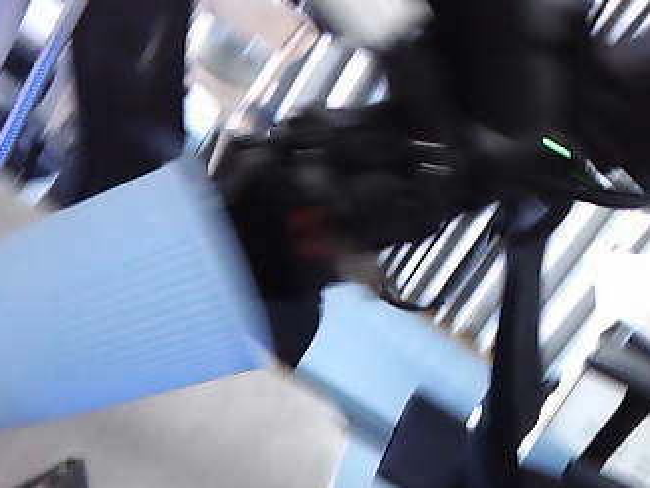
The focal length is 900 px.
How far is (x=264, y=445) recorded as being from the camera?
0.840m

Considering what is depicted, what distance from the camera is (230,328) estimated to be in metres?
0.296

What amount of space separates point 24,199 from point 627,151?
72.9 centimetres

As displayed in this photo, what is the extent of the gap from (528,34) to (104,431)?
1.689ft

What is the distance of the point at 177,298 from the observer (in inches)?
11.53

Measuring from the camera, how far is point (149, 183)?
12.02 inches

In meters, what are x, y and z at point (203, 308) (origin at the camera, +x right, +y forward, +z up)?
(-0.039, 0.293, -0.021)

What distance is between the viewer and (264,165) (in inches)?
15.49

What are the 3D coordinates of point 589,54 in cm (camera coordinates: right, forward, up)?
(11.8, 40.0, 8.4)

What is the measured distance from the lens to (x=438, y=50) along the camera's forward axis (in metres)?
0.370

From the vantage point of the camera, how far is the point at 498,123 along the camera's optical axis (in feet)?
1.233

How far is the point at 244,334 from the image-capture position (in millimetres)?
298

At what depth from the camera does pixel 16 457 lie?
664 millimetres

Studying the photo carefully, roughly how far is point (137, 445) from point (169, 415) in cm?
5.9

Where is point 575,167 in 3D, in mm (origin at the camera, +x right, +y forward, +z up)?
(114, 406, 35)
